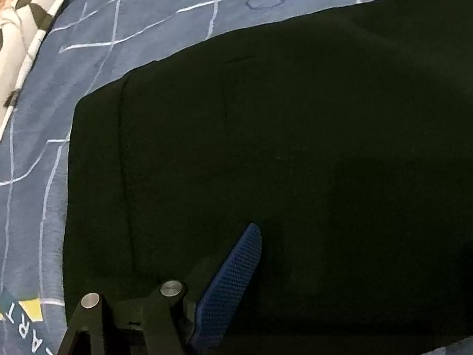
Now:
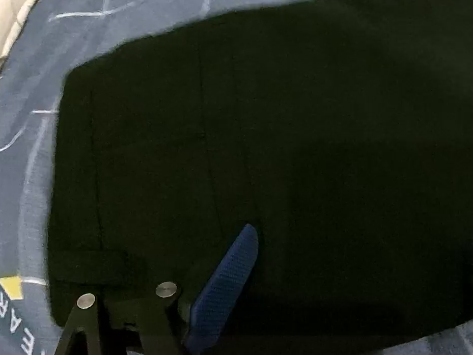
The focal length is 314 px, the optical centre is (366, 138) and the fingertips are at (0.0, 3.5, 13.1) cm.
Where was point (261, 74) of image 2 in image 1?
[269, 93]
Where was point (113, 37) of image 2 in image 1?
[123, 64]
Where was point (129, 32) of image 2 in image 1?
[138, 59]
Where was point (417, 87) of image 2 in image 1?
[424, 93]
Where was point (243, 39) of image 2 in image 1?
[248, 59]
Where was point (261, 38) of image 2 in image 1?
[266, 57]
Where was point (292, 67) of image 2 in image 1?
[298, 83]
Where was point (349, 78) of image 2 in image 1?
[355, 89]
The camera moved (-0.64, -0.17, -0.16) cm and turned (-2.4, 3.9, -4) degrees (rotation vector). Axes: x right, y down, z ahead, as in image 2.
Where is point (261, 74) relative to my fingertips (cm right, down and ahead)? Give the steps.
In image 1: (269, 93)
Lens distortion: too large to triangulate
Estimated depth ≈ 15.2 cm
Right of the camera ≈ -5.4 cm
Down from the camera ≈ -3.3 cm
Offset = (right, down, depth) − fingertips = (-5.4, -3.3, 15.2) − (0.0, 3.5, 13.1) = (-5.4, -6.8, 2.1) cm
Is that point where the fingertips would close? no
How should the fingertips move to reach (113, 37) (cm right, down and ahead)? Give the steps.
In image 1: (123, 64)
Lens distortion: too large to triangulate
Estimated depth ≈ 18.8 cm
Right of the camera ≈ -21.2 cm
Down from the camera ≈ -8.5 cm
Offset = (right, down, depth) − fingertips = (-21.2, -8.5, 18.8) − (0.0, 3.5, 13.1) = (-21.2, -12.0, 5.7) cm
Is that point where the fingertips would close? no
